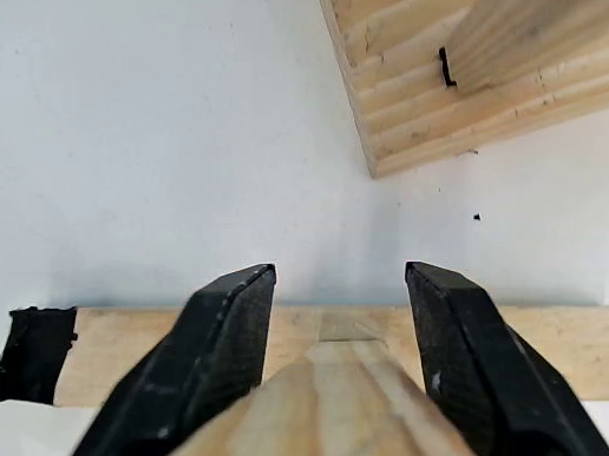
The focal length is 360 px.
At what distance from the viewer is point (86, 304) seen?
0.145m

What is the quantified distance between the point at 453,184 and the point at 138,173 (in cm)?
12.0

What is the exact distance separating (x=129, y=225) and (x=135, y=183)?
0.016 meters

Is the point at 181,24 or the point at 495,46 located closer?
the point at 495,46

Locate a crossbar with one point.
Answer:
[339,438]

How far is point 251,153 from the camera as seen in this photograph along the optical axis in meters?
0.142

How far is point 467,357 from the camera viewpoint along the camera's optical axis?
5.7 centimetres

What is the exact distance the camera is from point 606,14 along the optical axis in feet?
0.215

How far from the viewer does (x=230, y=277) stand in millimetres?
85

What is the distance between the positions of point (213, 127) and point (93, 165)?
4.9cm

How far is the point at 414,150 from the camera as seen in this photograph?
0.133 metres

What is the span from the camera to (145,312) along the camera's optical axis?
0.131 meters

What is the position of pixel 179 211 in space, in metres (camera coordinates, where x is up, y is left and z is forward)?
(0.006, 0.047, 0.144)

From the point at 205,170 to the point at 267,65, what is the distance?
0.046m

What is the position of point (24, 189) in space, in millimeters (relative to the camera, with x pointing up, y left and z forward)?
(14, 108, 151)

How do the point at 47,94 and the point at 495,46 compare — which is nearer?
the point at 495,46

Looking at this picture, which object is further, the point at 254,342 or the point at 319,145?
the point at 319,145

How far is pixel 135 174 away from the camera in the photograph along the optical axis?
14.7 cm
